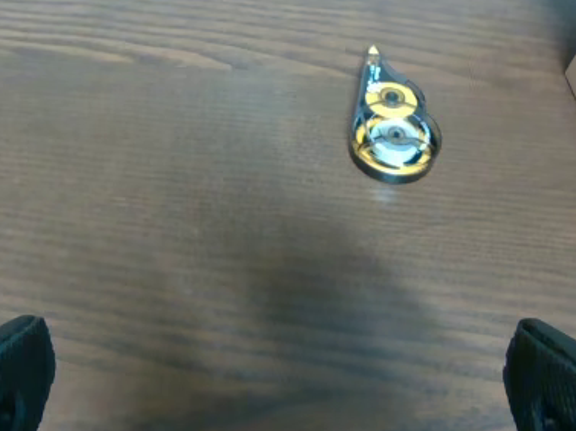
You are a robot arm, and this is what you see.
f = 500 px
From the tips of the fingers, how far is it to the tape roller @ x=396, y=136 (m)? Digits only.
0.182
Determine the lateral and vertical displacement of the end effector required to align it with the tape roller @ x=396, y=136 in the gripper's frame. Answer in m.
0.063 right, then 0.026 down
